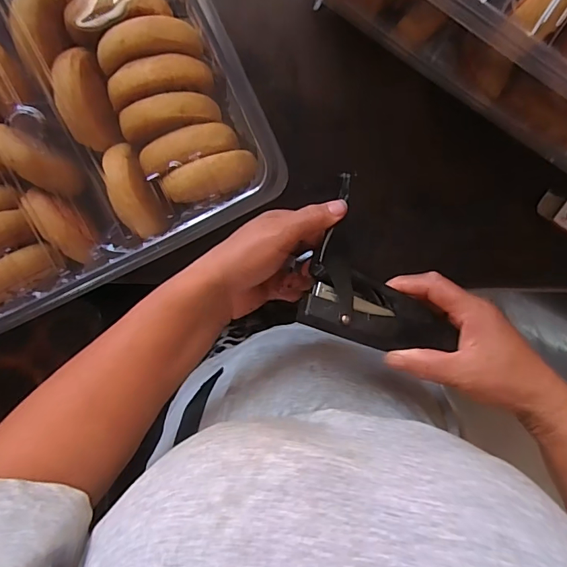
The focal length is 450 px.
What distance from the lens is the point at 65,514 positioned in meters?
0.259

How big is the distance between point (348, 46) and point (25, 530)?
1.679 ft

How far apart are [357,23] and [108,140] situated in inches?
10.82

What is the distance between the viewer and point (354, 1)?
389mm

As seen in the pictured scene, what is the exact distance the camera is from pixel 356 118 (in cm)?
51.1

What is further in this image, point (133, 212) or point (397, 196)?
point (397, 196)

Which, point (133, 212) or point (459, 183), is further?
point (459, 183)

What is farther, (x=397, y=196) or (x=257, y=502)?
(x=397, y=196)

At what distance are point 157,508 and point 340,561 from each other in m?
0.094

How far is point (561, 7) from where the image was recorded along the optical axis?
0.265 metres

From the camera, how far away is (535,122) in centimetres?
40.0

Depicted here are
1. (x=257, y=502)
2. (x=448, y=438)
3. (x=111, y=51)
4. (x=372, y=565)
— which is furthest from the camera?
(x=111, y=51)

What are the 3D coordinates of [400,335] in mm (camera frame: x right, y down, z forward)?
(90, 38, 338)

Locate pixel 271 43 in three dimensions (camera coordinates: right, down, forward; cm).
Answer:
(-1.2, -27.4, 49.3)

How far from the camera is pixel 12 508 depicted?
25.3 centimetres

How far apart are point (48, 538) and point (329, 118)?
45.9cm

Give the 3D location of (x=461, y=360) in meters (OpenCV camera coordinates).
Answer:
(0.130, 0.054, 0.319)

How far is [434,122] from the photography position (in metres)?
0.496

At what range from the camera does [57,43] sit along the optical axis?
0.425 meters

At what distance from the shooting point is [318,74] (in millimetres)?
501

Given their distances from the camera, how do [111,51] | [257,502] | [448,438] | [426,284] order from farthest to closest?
1. [111,51]
2. [426,284]
3. [448,438]
4. [257,502]

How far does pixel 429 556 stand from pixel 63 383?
0.246 metres

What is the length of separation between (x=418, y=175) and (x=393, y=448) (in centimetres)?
35.1
